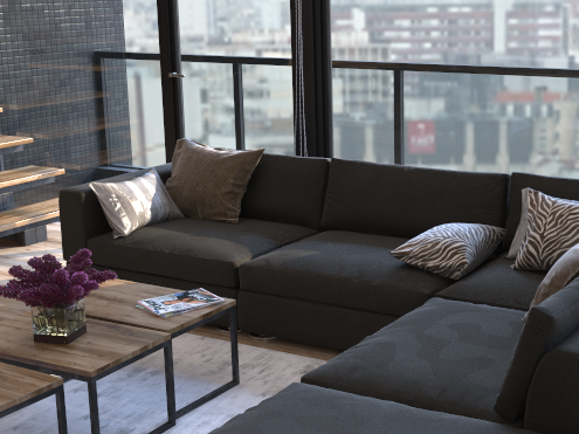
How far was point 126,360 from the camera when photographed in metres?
3.54

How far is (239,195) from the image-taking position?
17.4ft

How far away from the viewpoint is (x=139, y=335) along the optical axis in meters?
3.72

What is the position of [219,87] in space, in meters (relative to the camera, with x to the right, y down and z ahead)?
(-0.41, -0.76, 6.13)

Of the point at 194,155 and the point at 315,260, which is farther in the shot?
the point at 194,155

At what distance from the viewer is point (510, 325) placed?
359 centimetres

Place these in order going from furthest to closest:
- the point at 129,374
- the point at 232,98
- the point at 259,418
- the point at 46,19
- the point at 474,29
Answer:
the point at 46,19, the point at 232,98, the point at 474,29, the point at 129,374, the point at 259,418

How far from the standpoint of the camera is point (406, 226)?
486 centimetres

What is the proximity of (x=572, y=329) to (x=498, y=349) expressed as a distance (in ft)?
1.62

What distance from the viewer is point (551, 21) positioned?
4913 millimetres

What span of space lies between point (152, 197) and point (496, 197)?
5.62ft

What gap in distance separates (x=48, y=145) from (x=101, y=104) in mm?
574

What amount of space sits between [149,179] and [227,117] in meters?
0.99

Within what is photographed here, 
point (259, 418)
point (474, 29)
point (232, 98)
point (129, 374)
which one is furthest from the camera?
point (232, 98)

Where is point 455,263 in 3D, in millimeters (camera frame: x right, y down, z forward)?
(678, 192, 4199)

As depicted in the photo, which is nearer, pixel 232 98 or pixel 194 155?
pixel 194 155

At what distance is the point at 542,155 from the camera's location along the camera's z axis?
5.08 metres

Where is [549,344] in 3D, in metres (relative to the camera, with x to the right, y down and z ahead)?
(0.72, 0.35, 2.81)

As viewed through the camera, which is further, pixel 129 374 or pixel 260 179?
pixel 260 179

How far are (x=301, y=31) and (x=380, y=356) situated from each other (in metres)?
2.75

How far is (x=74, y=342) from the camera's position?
368 cm

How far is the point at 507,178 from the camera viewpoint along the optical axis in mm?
4659

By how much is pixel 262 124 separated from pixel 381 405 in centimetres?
320
